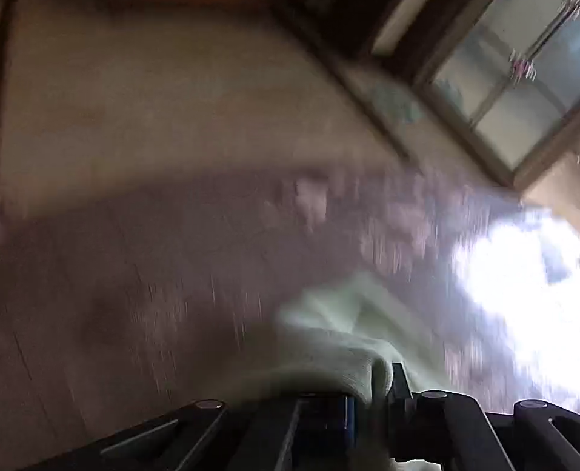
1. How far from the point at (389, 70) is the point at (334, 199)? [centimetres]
236.1 centimetres.
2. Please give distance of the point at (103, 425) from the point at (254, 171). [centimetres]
17.4 centimetres.
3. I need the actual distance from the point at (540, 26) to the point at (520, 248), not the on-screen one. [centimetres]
207.1 centimetres.
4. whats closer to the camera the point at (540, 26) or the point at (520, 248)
The point at (520, 248).
